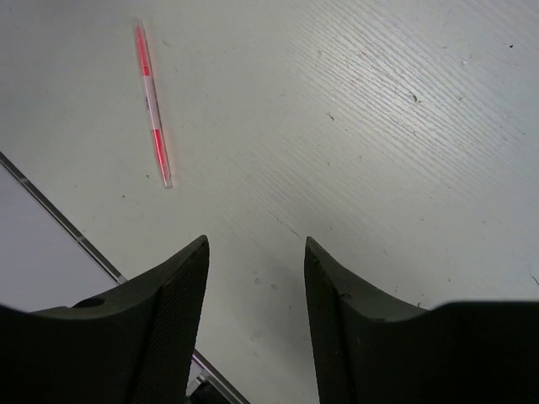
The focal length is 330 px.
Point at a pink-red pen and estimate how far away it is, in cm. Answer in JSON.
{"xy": [152, 107], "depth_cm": 29.6}
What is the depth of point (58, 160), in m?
0.34
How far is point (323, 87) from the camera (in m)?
0.26
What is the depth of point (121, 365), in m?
0.06
